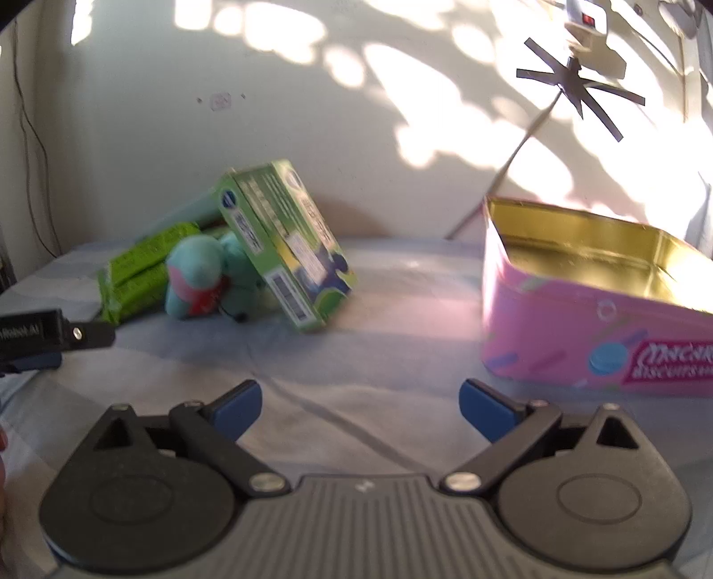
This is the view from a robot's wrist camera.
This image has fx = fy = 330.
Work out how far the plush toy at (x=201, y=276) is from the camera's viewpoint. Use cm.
21.7
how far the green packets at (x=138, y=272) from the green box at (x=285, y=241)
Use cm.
16.7
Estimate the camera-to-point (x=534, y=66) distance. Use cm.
31.3
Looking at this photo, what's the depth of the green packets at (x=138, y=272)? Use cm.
26.2
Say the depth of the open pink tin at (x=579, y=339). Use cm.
16.4
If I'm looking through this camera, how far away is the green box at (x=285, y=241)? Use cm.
22.3
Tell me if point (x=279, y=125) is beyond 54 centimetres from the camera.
no
